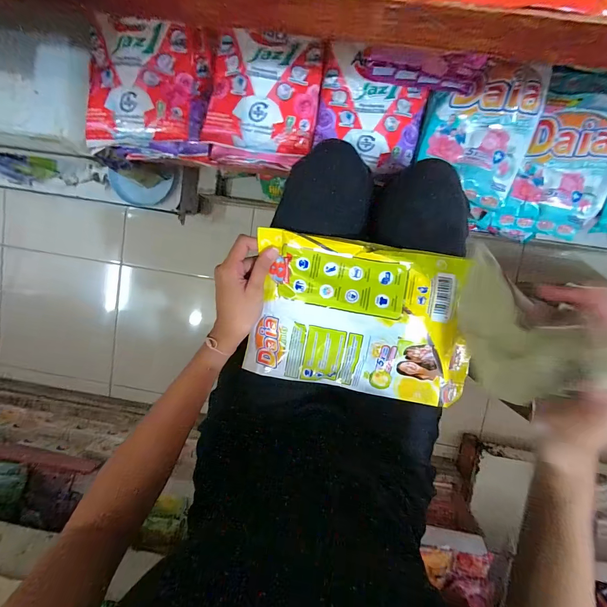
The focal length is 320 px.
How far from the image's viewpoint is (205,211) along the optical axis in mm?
1034

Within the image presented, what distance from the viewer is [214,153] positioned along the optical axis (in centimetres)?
49.5

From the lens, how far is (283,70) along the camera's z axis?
45.6 cm

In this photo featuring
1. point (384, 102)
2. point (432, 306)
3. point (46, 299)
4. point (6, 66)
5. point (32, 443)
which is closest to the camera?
point (432, 306)

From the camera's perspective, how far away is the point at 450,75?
0.45 meters

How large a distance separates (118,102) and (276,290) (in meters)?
0.36

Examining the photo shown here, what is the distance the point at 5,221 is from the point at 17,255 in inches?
6.42

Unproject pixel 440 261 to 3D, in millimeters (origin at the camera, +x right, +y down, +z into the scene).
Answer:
(148, -45, 346)

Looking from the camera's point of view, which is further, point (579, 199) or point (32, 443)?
point (32, 443)

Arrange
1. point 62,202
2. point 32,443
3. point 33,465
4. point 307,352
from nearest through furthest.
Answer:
point 307,352 → point 33,465 → point 32,443 → point 62,202

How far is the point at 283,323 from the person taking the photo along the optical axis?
1.248 ft

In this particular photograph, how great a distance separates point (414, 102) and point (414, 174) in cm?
15.6

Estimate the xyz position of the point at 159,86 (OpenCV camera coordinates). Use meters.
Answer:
(-0.203, -0.306, 0.452)

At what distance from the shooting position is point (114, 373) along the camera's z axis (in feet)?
3.57

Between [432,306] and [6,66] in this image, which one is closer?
[432,306]

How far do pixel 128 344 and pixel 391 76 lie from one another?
1.08m

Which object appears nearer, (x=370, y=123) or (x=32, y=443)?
(x=370, y=123)

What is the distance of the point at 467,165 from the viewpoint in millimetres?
475

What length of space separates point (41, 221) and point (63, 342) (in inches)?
23.33

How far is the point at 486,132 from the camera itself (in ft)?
1.51

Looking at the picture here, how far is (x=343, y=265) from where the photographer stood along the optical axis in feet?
1.17

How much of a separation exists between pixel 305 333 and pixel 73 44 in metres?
0.65

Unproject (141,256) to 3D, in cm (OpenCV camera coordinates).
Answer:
(-56.0, -16.3, 110.7)
